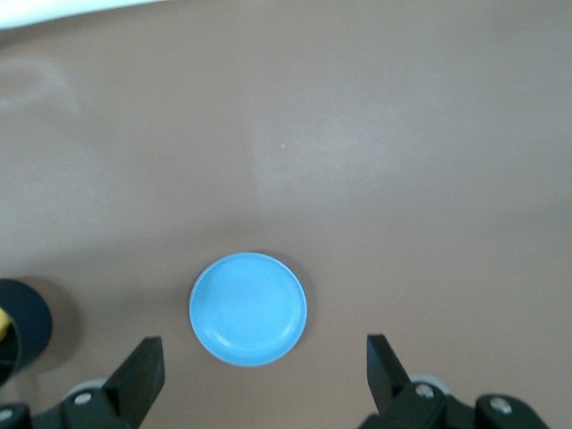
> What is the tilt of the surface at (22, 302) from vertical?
approximately 3 deg
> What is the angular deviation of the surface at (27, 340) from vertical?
approximately 0 deg
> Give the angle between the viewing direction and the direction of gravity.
approximately 5 deg
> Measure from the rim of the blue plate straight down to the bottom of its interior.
approximately 1.4 centimeters
